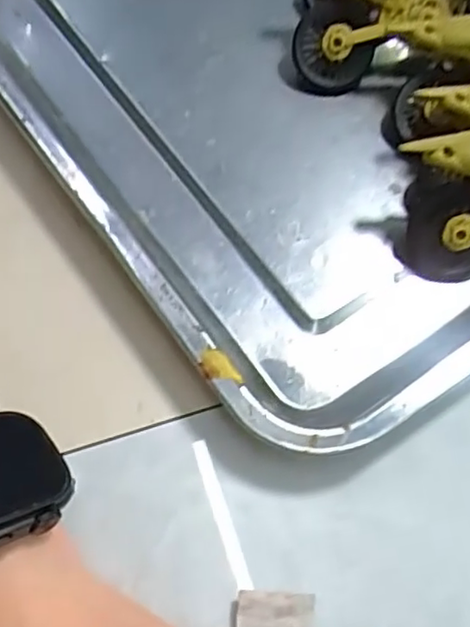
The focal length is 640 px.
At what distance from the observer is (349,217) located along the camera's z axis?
307 mm

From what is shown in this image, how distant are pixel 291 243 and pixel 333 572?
5.73 inches

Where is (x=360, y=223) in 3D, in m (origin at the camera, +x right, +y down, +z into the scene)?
(0.057, -0.038, 0.307)

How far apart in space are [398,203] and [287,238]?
56mm

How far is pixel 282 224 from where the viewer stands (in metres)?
0.304

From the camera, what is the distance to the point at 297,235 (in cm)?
30.3

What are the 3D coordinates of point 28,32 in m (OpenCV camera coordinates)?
(-0.104, -0.136, 0.339)

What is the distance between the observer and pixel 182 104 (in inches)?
12.92

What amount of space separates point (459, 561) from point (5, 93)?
0.282 m

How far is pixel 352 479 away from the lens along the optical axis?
0.254m

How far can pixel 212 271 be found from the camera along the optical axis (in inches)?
11.57

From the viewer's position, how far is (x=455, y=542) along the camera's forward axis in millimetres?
242

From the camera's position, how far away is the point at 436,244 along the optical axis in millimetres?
293

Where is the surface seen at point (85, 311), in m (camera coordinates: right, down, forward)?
(-0.067, 0.001, 0.284)

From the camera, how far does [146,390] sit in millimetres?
270
